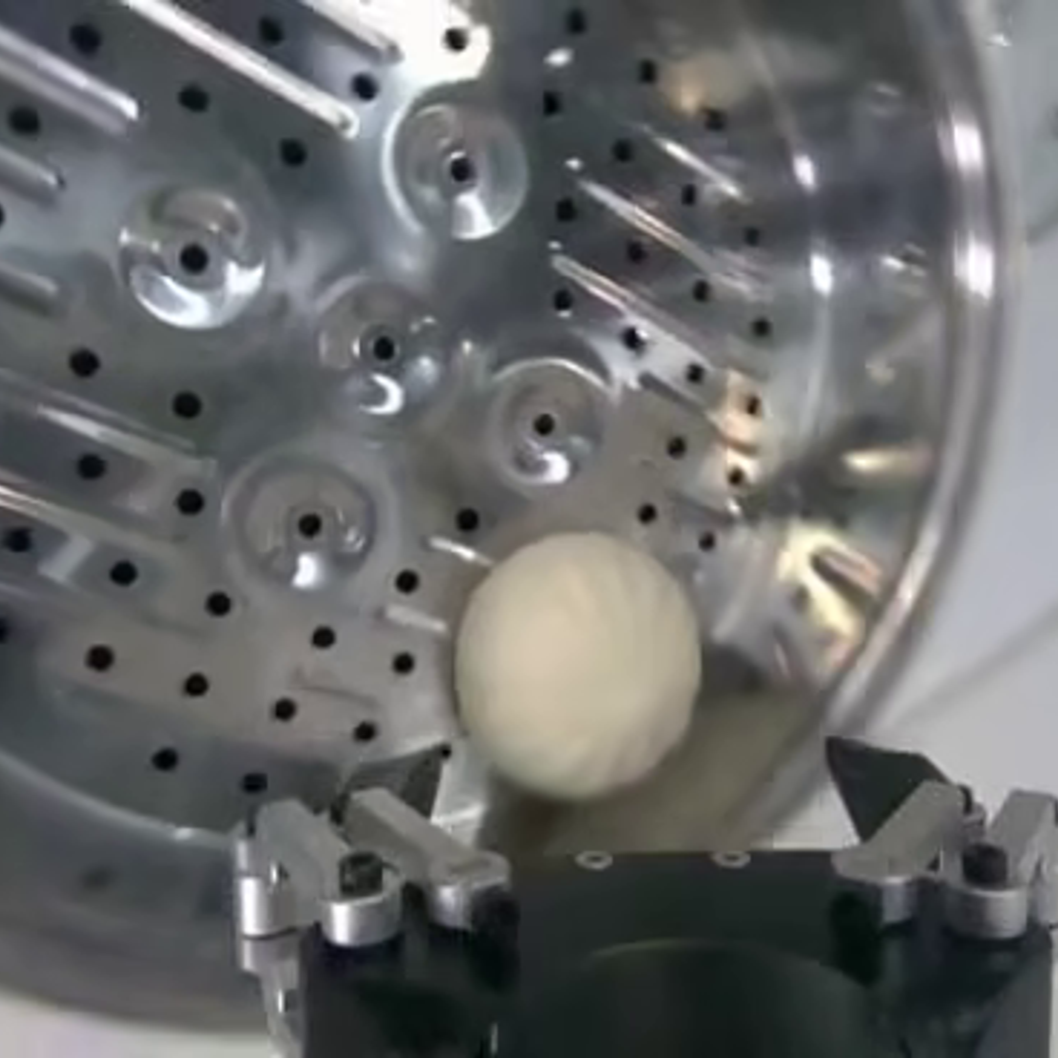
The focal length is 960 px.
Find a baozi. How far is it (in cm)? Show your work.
Position in the image: (576, 662)
Opposite edges: (576, 533), (576, 800)
Size in the image = 800 - 533 = 267 px
Physical size: about 7.5 cm
Depth = focal length * physical size / size in the image = 960 * 7.5 / 267 = 27.0 cm
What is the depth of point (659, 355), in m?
0.288
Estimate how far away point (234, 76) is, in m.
0.229
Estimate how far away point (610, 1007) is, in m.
0.128
